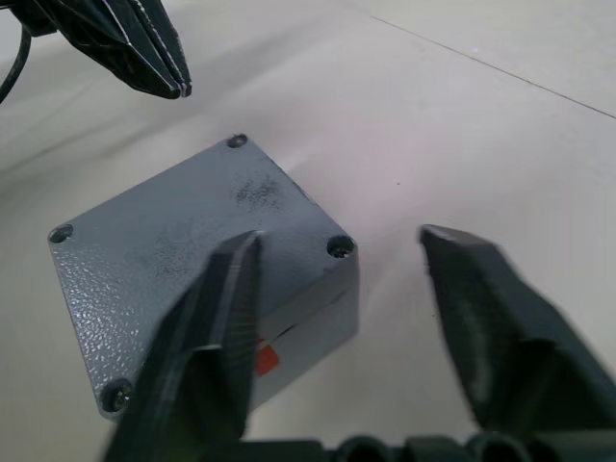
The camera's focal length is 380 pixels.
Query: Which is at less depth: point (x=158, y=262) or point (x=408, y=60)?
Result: Point (x=158, y=262).
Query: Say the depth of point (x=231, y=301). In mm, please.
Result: About 76 millimetres.
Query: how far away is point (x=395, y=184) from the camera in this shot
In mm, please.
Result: About 188 millimetres.
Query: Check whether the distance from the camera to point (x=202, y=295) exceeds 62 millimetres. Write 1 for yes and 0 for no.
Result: 1
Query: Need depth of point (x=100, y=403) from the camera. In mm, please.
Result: About 90 millimetres.
